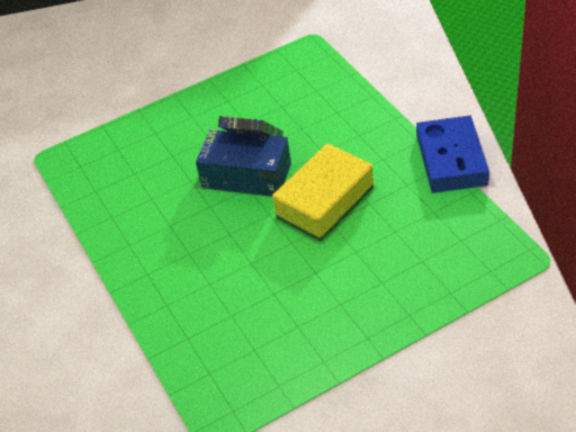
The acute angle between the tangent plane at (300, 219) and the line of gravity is 0°.
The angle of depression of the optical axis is 47°.
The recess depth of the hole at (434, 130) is 0.009 metres.
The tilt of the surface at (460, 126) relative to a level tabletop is 0°.
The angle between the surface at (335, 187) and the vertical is 90°.
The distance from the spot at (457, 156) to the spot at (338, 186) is 0.148 metres.
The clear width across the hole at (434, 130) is 0.023 metres.
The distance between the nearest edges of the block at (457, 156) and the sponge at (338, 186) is 0.064 metres.
